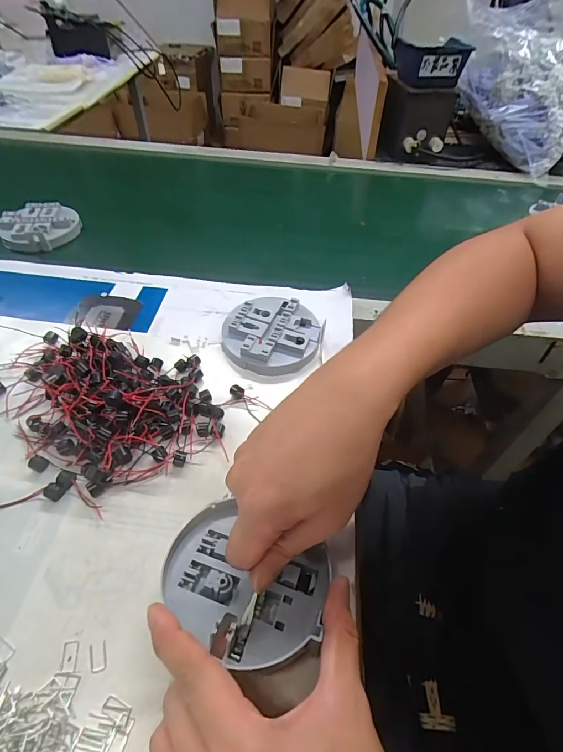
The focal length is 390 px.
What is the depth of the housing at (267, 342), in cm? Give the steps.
Edges: (221, 337), (323, 337)
Actual size: about 10.6 cm
Size in the image = 323 - 221 = 102 px
Distance from the camera = focal length * actual size / size in the image = 390 * 10.6 / 102 = 40.5 cm
